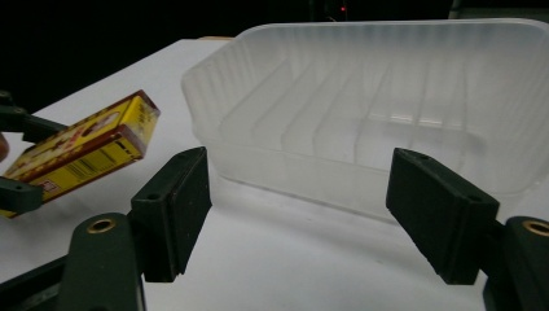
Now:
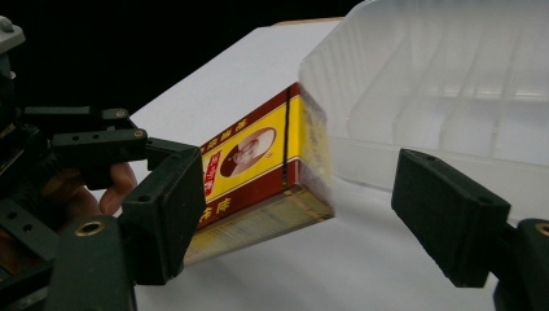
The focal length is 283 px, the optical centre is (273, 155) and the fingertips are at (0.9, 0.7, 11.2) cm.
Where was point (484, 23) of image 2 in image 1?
[340, 56]
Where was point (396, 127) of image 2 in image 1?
[256, 131]
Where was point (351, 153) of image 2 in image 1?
[225, 153]
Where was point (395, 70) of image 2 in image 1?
[274, 86]
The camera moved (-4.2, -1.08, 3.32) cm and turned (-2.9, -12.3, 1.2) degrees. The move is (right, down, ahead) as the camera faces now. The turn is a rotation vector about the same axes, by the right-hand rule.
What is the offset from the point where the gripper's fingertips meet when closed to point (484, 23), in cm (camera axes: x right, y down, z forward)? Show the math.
Match in image 1: (340, 56)
Lens distortion: small
Without the rotation = (340, 56) rotated by (2.9, 12.3, -1.2) degrees = (408, 29)
Parallax in x = 408 - 484 = -76 px
Pixels from centre = 408 - 273 = 135 px
Depth = (focal length * move right - pixels from centre * move ahead) / parallax = (283 * (-4.2) - 135 * 3.32) / (-76) = (-1188.6 - 448.2) / (-76) = -1636.8 / (-76) = 21.5 cm
Right of the camera ≈ 16.2 cm
Down from the camera ≈ -10.2 cm
Offset = (right, down, depth) - fingertips = (16.2, -10.2, 21.5) - (0.9, 0.7, 11.2) = (15.3, -10.9, 10.3) cm
Is that point where the fingertips would close? no
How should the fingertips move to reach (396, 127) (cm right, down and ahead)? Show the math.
Match in image 1: (256, 131)
Lens distortion: small
Without the rotation = (256, 131) rotated by (2.9, 12.3, -1.2) degrees = (317, 116)
Parallax in x = 317 - 396 = -79 px
Pixels from centre = 317 - 273 = 44 px
Depth = (focal length * move right - pixels from centre * move ahead) / parallax = (283 * (-4.2) - 44 * 3.32) / (-79) = (-1188.6 - 146.08) / (-79) = -1334.68 / (-79) = 16.9 cm
Right of the camera = (x - centre x) * depth / focal length = (396 - 273) * 16.9 / 283 = 7.3 cm
Down from the camera = (y - centre y) * depth / focal length = (127 - 155) * 16.9 / 283 = -1.7 cm
Offset = (right, down, depth) - fingertips = (7.3, -1.7, 16.9) - (0.9, 0.7, 11.2) = (6.4, -2.4, 5.7) cm
Is that point where the fingertips would close? no
